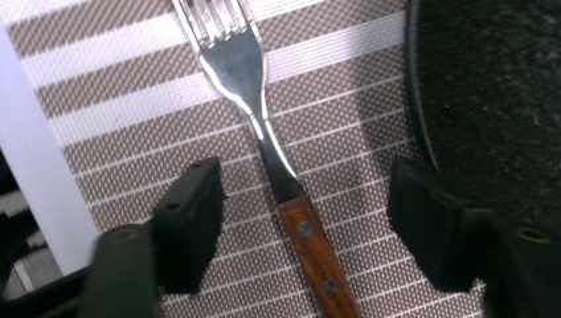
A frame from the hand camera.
Q: Between the striped placemat at pixel x=119, y=100 and the fork at pixel x=265, y=125, what's the distance? (in cm)
A: Roughly 5.6 cm
Q: What's the 3D distance pixel x=25, y=90 to the dark plate at pixel x=490, y=100? (in cm)
A: Roughly 17.1 cm
Q: Give me the direct distance from pixel x=521, y=58 to pixel x=250, y=64. (in cm)
A: Roughly 9.8 cm
Q: What is the distance between pixel x=25, y=94 and pixel x=118, y=265, measured point to point? (in cm)
A: Roughly 9.4 cm
Q: how far away is the dark plate at pixel x=490, y=100 from the camera in this shot
(in cm)
A: Roughly 10.3 cm
Q: What's the z-distance of the striped placemat at pixel x=119, y=100 from the camera? (in cm)
A: Roughly 10.9 cm
